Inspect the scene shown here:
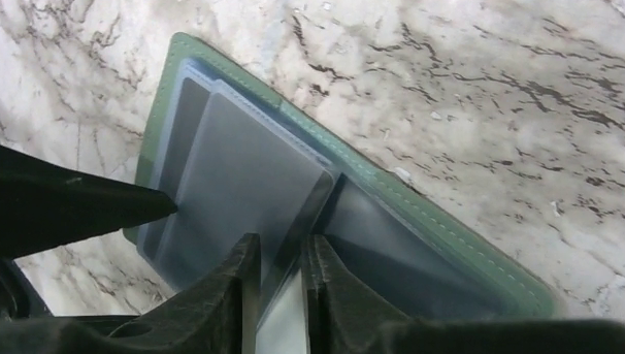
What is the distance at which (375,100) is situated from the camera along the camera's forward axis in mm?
134

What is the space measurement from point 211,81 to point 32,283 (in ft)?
0.829

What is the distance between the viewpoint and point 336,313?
0.267 ft

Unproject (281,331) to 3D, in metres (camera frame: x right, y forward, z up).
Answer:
(-0.012, 0.169, -0.059)

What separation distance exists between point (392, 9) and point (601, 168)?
0.067 m

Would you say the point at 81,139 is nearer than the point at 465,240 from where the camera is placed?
No

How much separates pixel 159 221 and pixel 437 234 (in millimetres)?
134

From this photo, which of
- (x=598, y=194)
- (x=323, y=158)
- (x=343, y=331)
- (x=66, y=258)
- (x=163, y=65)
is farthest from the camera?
(x=66, y=258)

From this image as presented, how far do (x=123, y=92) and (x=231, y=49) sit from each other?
3.08 inches

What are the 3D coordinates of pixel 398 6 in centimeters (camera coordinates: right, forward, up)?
(2.4, 12.6, 4.7)

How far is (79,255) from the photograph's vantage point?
26.9cm

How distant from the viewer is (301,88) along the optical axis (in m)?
0.150

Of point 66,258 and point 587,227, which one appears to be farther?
point 66,258

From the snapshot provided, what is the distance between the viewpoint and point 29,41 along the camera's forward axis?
27.3cm

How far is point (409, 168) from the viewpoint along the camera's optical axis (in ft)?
0.427

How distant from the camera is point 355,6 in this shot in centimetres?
13.4

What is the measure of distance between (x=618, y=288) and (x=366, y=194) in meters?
0.068

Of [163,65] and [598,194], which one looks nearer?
[598,194]

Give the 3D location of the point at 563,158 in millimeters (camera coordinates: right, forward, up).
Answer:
(59, 106, 4)

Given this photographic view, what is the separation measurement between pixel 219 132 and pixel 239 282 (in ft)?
0.280

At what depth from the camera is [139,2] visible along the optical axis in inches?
7.80

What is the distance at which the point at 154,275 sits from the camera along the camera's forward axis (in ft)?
0.724

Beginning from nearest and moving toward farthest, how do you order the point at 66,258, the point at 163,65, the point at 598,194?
the point at 598,194, the point at 163,65, the point at 66,258
